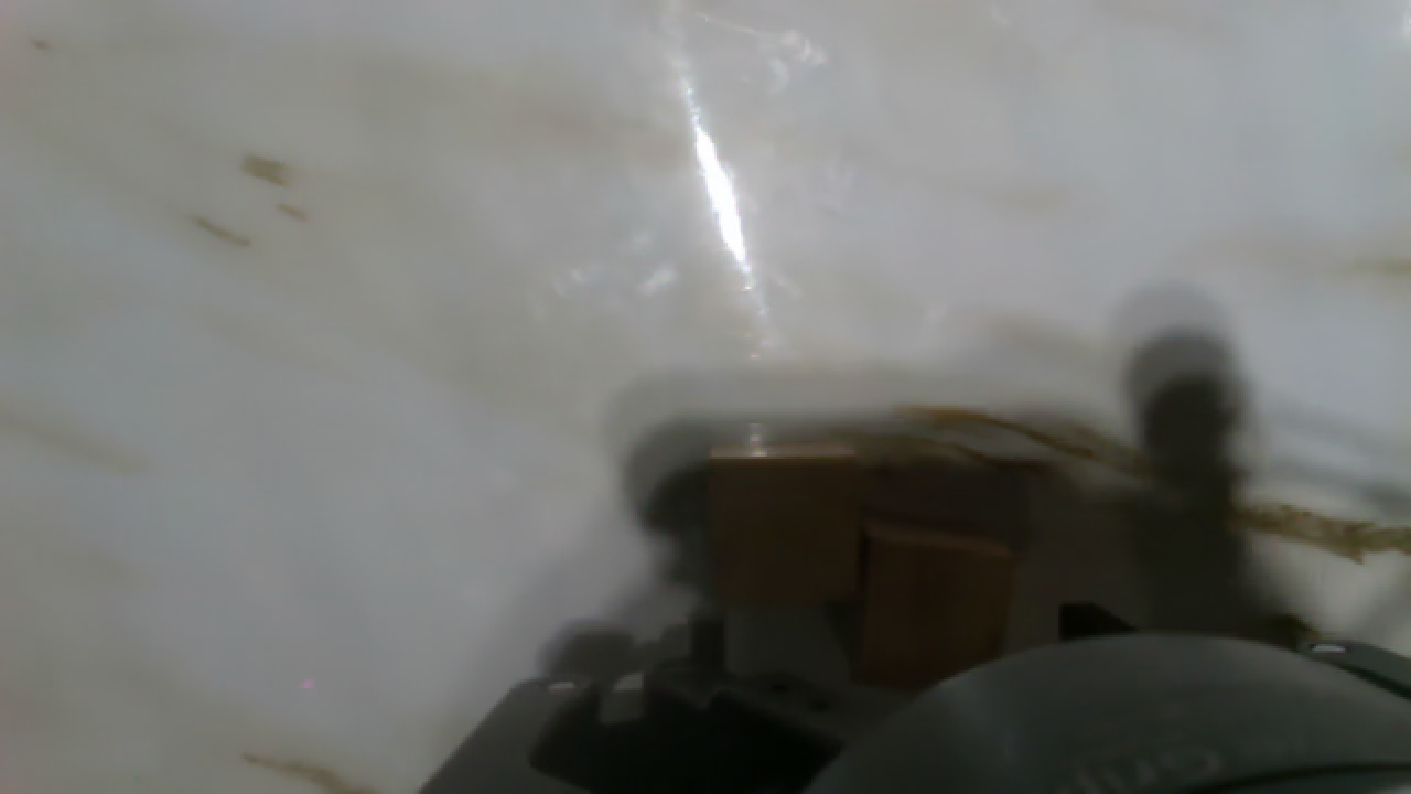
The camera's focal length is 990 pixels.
Q: teleop here, will the small tan block seen at <785, 488> fit between the pads at 2 inches open?
Options: No | Yes
A: Yes
Q: What depth would a depth sensor at the camera report for the small tan block seen at <785, 488>?
Options: 7.7 inches | 3.8 inches | 15.7 inches | 32.0 inches
A: 7.7 inches
